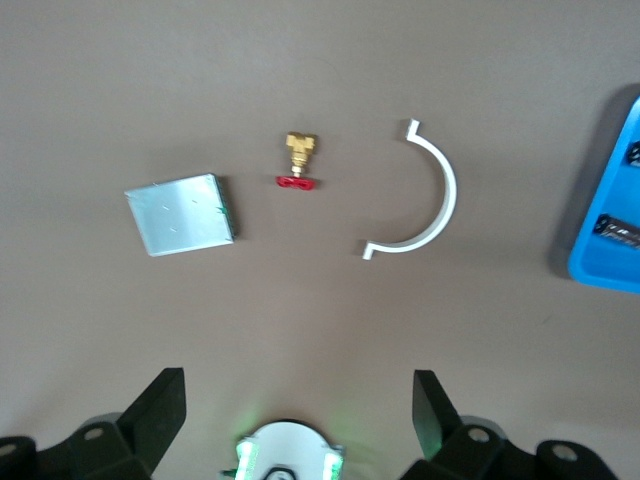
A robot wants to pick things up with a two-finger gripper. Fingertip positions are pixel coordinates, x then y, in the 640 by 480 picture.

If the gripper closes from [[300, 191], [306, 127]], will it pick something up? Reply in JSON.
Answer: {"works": true}

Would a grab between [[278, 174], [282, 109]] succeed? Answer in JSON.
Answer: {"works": false, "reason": "finger_hits_object"}

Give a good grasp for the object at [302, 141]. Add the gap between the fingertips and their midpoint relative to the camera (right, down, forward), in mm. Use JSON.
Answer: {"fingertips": [[285, 156], [315, 162]], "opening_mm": 42, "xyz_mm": [-30, -114, 526]}

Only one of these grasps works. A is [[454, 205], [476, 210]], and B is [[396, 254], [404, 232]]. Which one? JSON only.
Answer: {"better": "B", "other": "misses"}

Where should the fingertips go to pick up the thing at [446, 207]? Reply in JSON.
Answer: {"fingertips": [[433, 205], [455, 212]]}

